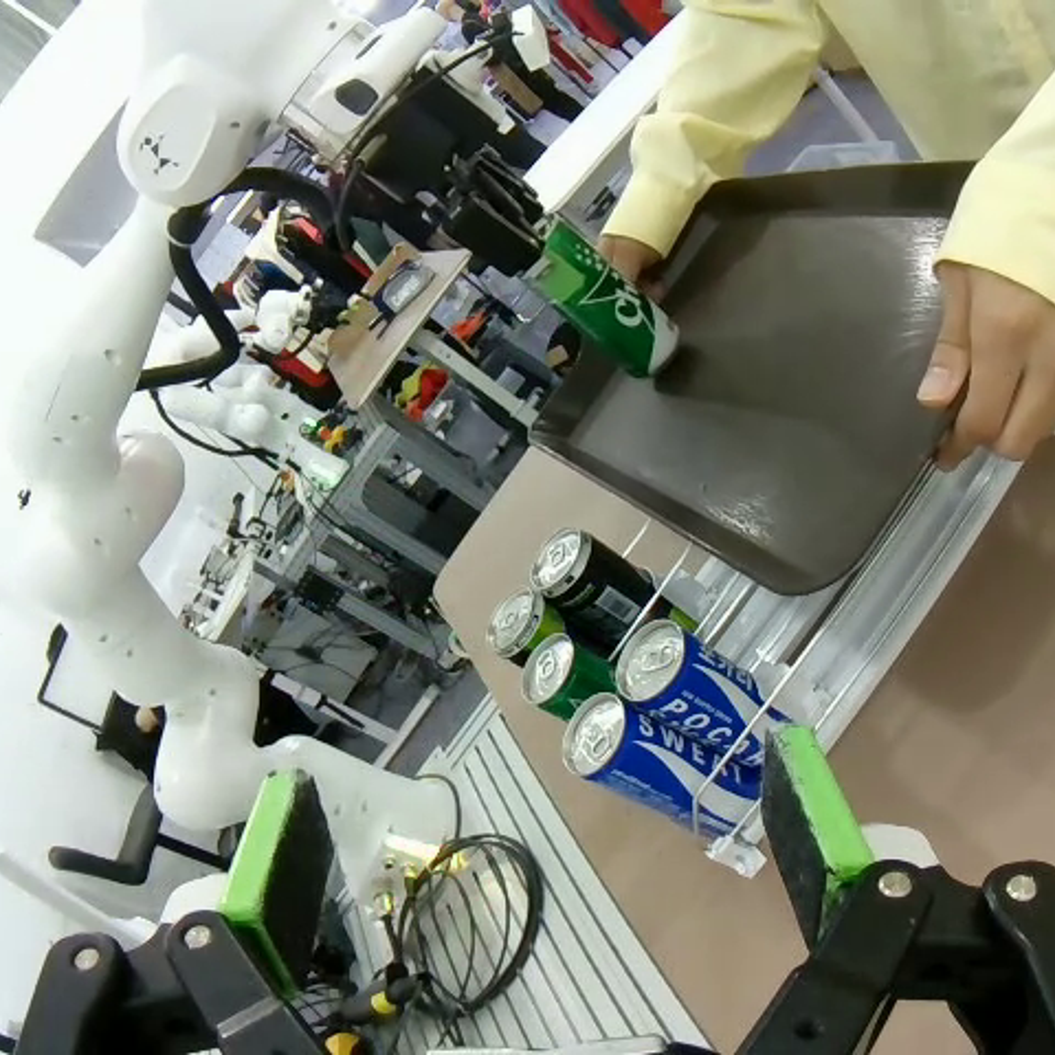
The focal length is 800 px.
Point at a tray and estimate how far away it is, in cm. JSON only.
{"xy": [798, 418], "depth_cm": 48.3}
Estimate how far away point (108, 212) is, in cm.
380.2
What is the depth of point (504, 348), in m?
3.186
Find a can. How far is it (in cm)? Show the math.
Position in the image: (612, 295)
Endpoints: (575, 327), (624, 276)
Size in the image = sqrt((624 - 575)^2 + (327 - 276)^2) = 71 px
Actual size ≈ 5.0 cm
Depth = focal length * actual size / size in the image = 800 * 5.0 / 71 = 56.3 cm
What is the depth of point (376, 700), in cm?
327.1
